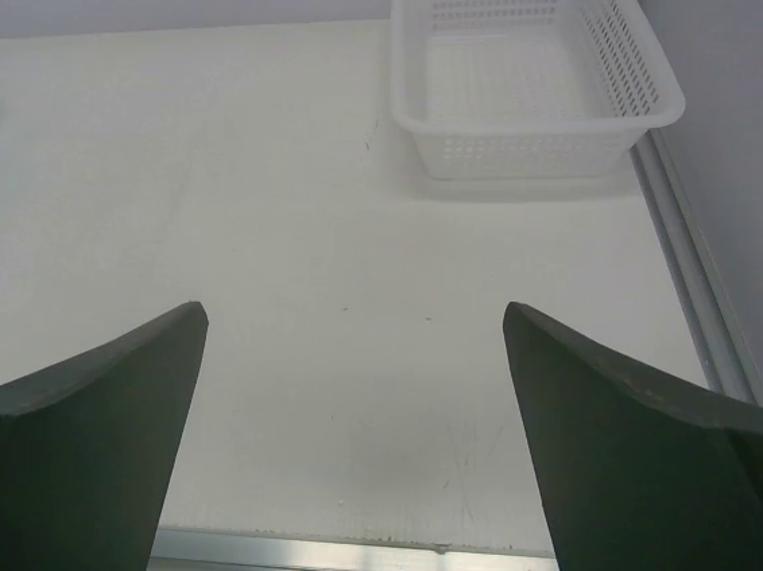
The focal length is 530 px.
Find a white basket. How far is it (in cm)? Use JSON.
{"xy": [531, 69], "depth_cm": 69.9}
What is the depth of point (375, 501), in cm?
39.6
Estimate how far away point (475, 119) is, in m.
0.643
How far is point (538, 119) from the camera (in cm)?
63.6
